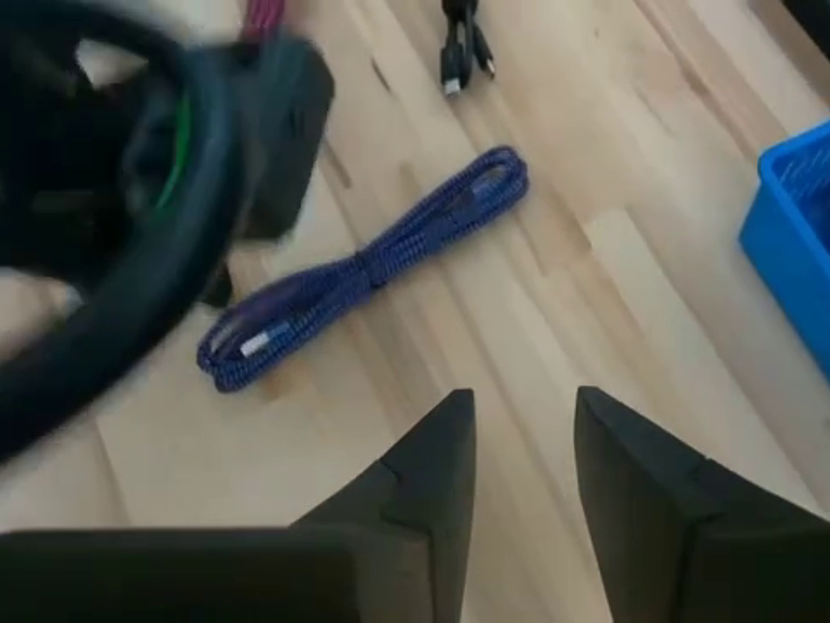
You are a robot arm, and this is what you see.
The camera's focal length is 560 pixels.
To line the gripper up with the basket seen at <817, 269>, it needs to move 0.11 m to the right.
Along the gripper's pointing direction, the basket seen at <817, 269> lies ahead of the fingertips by 0.10 m.
